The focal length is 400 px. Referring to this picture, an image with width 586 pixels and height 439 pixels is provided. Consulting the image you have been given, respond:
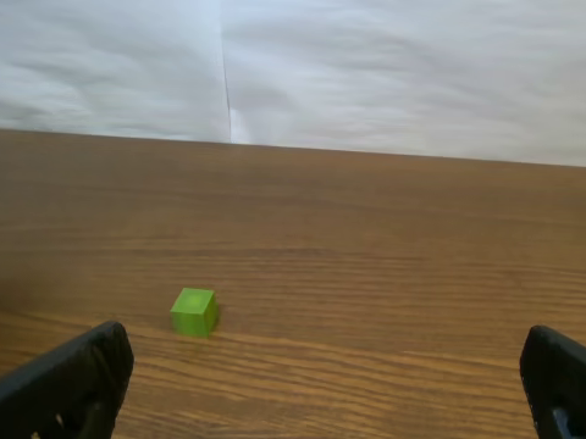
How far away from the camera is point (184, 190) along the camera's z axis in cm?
53.6

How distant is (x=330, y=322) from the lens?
329 mm

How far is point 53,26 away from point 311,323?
60.7 cm

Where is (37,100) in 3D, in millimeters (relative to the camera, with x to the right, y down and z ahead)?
(-425, -199, 701)

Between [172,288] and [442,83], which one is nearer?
[172,288]

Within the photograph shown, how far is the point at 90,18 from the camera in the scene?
609 millimetres

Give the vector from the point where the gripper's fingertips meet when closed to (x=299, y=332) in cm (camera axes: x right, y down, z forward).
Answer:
(-0.2, 5.9, 22.3)

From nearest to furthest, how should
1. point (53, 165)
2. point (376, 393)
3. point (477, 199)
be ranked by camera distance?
point (376, 393), point (477, 199), point (53, 165)

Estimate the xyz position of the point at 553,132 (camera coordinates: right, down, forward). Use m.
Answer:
(0.387, -0.130, 0.563)

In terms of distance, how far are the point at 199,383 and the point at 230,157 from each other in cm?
39.8

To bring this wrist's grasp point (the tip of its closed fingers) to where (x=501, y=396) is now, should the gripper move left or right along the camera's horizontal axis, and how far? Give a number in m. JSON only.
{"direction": "right", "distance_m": 0.136}

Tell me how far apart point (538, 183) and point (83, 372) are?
597mm

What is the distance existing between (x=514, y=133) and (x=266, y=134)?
383 mm

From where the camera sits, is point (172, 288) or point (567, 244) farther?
point (567, 244)

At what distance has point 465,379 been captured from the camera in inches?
10.91

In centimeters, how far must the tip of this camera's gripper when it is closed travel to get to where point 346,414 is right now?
19.1

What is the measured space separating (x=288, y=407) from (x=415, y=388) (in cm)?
9.0

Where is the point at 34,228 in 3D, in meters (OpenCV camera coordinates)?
(-0.287, 0.010, 0.468)

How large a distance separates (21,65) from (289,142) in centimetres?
44.4

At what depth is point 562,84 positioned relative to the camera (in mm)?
528

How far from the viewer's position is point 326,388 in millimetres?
277

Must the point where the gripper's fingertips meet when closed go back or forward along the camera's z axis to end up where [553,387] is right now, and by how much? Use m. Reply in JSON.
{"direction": "back", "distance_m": 0.019}

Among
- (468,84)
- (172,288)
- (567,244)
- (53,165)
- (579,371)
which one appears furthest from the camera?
(53,165)

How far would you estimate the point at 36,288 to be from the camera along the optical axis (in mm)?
381

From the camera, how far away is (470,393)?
0.268 meters

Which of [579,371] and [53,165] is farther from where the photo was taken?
[53,165]

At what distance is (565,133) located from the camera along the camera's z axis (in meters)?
0.561
